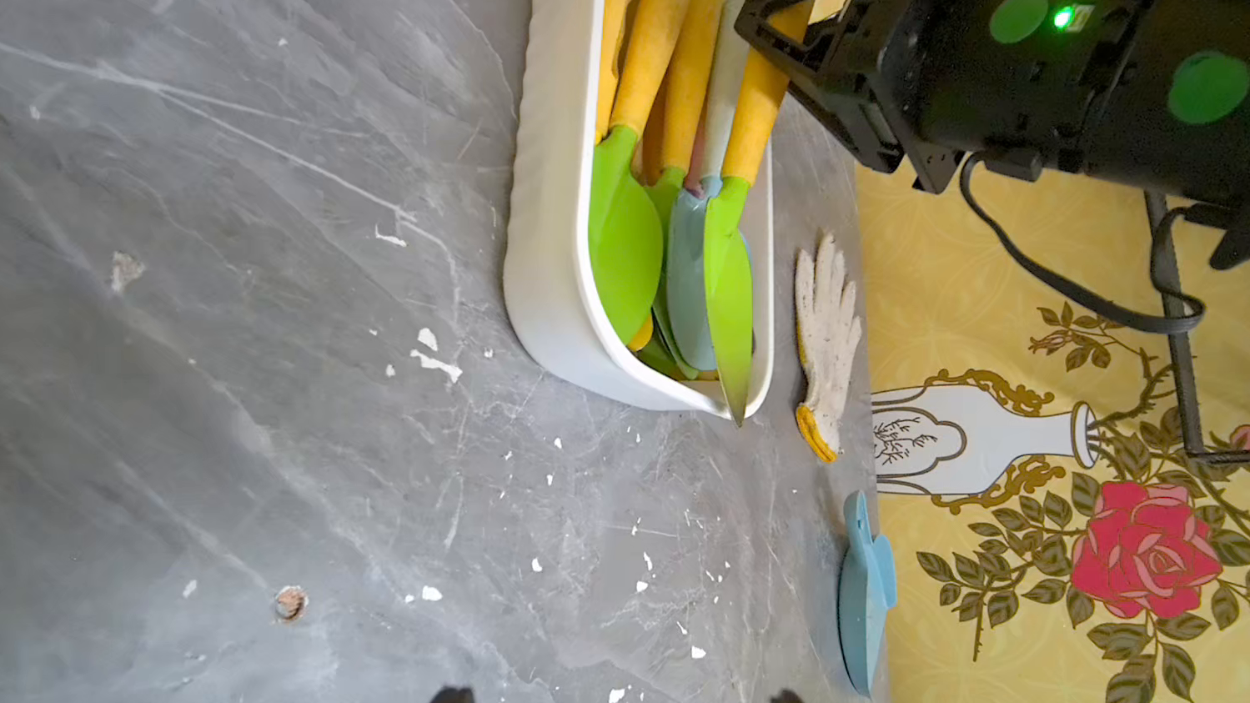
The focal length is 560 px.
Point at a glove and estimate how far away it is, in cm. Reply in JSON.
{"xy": [825, 336], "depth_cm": 55.8}
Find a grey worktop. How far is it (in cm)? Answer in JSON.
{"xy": [149, 354], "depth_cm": 16.1}
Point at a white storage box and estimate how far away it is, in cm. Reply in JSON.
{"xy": [548, 267], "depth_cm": 22.3}
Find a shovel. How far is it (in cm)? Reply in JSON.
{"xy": [729, 292], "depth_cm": 29.6}
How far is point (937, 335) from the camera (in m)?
0.704
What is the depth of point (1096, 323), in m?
0.604
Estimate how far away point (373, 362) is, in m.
0.211
